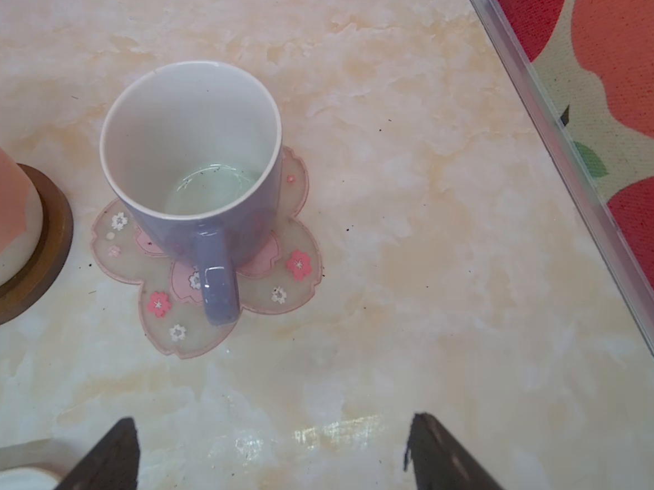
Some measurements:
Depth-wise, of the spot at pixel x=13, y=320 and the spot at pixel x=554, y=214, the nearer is the spot at pixel x=13, y=320.
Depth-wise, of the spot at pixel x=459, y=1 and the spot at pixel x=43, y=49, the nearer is the spot at pixel x=43, y=49.
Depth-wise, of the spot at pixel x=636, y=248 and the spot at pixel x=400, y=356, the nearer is the spot at pixel x=400, y=356.
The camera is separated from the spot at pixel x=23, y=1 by 0.31 m.
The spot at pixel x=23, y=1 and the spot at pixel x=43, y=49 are 0.07 m apart.
